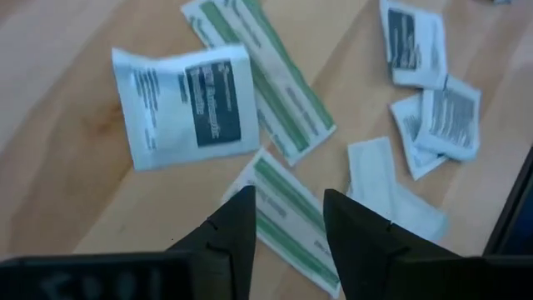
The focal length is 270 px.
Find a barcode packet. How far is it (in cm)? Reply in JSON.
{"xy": [448, 133], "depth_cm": 17.4}
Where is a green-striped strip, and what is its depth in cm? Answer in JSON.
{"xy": [269, 96], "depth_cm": 13.2}
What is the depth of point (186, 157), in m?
0.118
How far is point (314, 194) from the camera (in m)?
0.144
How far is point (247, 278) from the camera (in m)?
0.088
